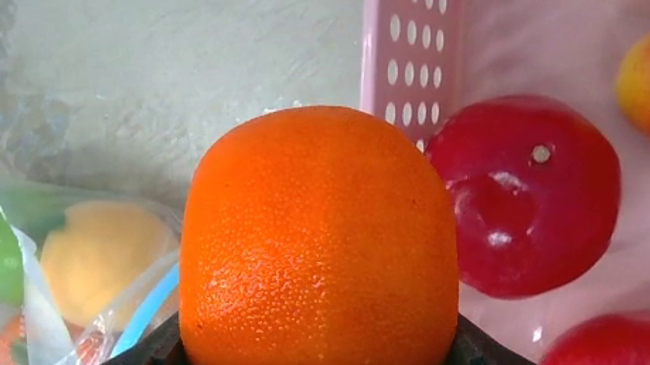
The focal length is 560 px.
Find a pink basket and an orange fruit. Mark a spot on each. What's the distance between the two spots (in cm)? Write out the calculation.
Pink basket: pixel (493, 0), depth ~ 23.9 cm
Orange fruit: pixel (320, 261), depth ~ 11.0 cm
Gap across the image ~ 13.4 cm
Depth gap = 23.9 - 11.0 = 12.9 cm
Total distance = sqrt(gap across the image**2 + depth gap**2) = sqrt(13.4**2 + 12.9**2) = 18.6 cm
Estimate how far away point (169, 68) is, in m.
0.33
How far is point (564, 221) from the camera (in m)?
0.18
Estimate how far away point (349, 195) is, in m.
0.11
